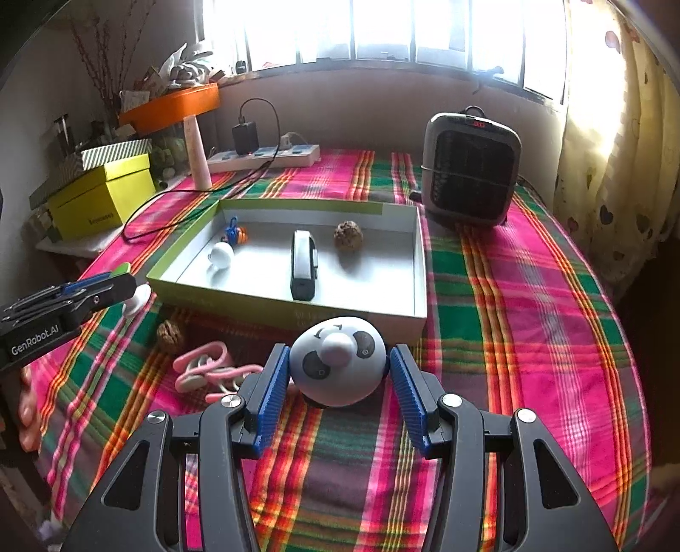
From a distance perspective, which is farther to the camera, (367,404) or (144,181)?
(144,181)

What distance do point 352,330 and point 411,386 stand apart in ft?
0.125

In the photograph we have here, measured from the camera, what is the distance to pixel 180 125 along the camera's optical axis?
0.449 metres

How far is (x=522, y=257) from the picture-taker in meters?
0.251

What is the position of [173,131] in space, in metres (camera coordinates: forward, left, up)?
(0.456, 0.396, 0.369)

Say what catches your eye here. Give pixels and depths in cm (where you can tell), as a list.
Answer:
- panda-faced white toy (337, 360): 10.6 cm
- brown walnut (349, 235): 24.2 cm
- grey-and-black heater (471, 168): 24.4 cm
- shallow open tray (417, 271)
- small blue-and-orange toy (234, 232): 26.8 cm

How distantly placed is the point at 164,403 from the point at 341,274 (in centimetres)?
18.8

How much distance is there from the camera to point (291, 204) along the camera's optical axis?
28.2cm

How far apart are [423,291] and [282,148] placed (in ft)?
1.431

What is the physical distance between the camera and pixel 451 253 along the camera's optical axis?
0.257 meters

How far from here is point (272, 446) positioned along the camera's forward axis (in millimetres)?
135

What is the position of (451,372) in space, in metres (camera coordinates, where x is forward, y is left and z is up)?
(0.164, -0.080, -0.062)

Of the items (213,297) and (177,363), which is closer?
(177,363)

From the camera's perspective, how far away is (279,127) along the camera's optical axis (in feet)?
1.897

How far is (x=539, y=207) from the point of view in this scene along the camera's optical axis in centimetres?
35.2

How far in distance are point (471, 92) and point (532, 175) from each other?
10.26 inches

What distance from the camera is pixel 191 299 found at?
197 mm
